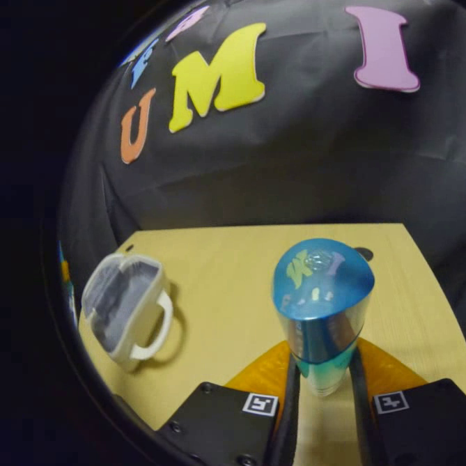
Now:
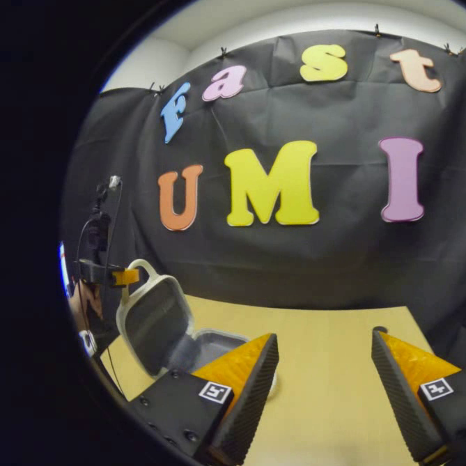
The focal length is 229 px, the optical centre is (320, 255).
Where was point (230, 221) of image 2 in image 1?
[171, 127]
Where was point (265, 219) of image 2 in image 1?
[203, 111]
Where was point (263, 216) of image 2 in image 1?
[202, 108]
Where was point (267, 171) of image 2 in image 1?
[209, 61]
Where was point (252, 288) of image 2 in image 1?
[193, 197]
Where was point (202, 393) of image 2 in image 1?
on the gripper
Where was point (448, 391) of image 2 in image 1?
on the gripper
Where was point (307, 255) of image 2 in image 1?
[248, 143]
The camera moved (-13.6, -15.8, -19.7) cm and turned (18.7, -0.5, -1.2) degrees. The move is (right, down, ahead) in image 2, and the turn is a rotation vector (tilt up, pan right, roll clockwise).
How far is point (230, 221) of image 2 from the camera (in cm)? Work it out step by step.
Same point in image 1: (171, 127)
Lens distortion: too large to triangulate
Depth by eye ≈ 81.3 cm
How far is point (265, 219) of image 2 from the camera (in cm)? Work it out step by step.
Same point in image 1: (203, 111)
Lens distortion: too large to triangulate
Depth by eye ≈ 79.4 cm
